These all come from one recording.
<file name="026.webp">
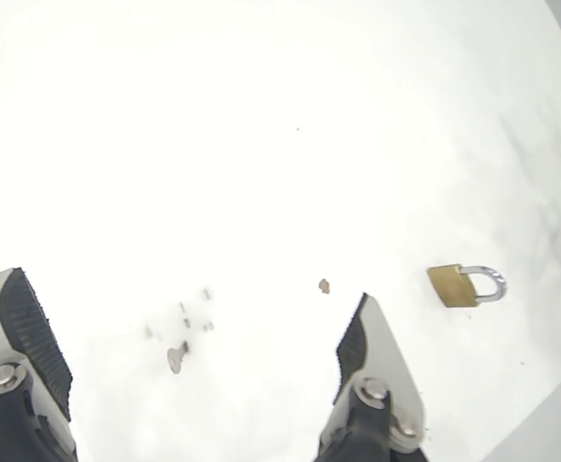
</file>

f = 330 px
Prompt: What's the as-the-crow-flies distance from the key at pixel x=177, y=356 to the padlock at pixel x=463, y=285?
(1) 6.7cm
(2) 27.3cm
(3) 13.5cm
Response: 2

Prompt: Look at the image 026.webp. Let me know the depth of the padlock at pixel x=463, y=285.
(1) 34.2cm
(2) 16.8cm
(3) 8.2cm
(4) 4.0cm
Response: 1

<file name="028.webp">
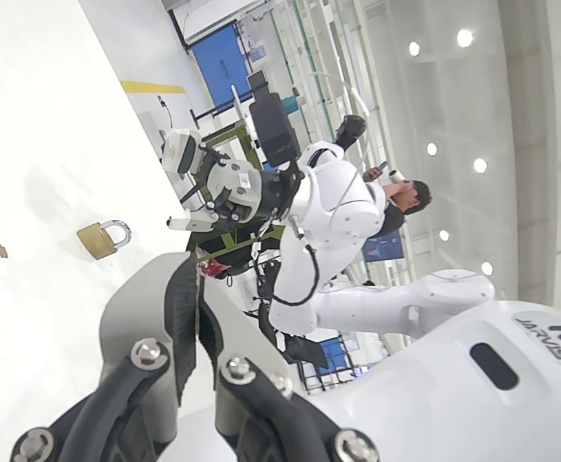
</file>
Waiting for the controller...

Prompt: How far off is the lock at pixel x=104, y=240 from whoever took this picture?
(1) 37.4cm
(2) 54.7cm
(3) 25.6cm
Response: 1

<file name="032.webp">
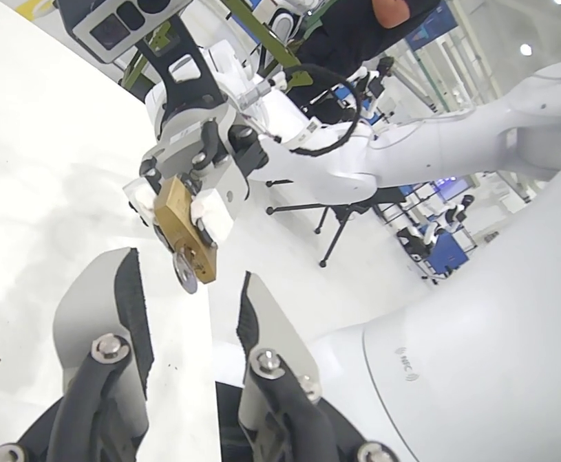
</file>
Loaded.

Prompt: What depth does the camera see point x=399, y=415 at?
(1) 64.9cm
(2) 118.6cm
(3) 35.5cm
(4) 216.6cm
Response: 3

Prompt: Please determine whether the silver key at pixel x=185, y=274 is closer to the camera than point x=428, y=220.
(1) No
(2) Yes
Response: 2

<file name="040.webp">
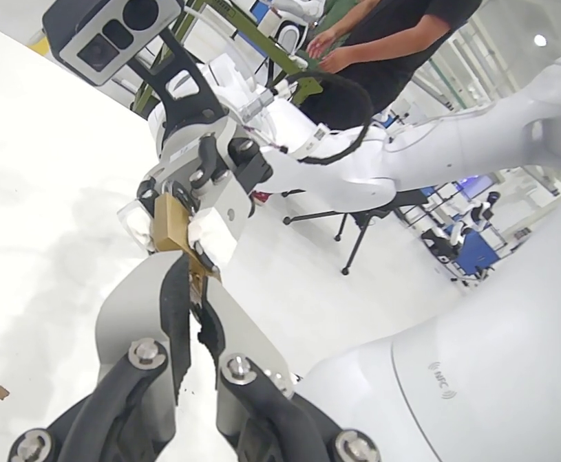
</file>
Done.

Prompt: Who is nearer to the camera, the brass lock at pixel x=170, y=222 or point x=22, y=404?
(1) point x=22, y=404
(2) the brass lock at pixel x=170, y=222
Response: 2

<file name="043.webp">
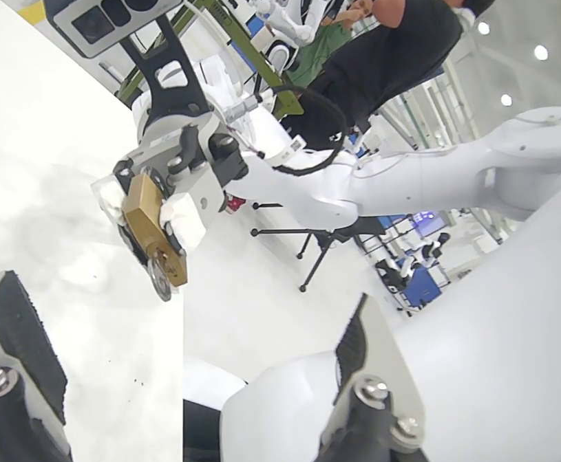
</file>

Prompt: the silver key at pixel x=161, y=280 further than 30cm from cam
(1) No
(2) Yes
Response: 1

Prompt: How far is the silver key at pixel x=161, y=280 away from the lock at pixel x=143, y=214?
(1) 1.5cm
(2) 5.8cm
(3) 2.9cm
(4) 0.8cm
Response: 3

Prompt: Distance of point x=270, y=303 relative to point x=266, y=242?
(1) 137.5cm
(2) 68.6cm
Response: 2

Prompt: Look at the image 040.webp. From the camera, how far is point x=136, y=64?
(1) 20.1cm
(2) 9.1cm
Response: 1

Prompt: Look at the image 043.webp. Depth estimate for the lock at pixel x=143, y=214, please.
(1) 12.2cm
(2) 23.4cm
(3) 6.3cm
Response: 1

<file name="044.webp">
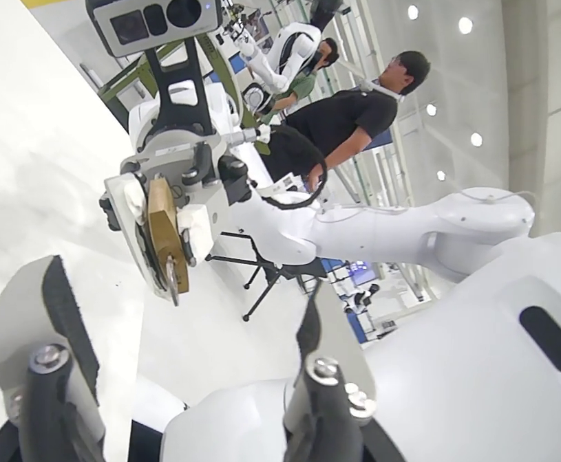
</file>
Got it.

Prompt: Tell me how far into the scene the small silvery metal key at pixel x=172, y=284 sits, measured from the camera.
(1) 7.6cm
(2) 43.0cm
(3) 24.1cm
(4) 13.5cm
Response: 4

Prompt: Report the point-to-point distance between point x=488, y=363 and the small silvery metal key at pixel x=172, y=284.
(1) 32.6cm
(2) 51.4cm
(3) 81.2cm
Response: 1

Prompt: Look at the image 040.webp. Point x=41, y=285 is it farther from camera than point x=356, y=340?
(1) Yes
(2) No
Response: 2

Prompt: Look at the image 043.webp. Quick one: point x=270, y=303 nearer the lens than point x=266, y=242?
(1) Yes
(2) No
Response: 1

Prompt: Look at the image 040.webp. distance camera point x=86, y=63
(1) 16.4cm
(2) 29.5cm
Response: 1

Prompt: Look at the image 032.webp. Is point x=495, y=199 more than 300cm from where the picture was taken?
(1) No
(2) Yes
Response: 2

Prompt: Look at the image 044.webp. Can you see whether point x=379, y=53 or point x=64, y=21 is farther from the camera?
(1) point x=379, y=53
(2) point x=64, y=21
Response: 1

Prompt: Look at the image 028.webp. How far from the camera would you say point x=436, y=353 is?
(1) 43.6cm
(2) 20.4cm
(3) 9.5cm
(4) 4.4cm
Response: 1

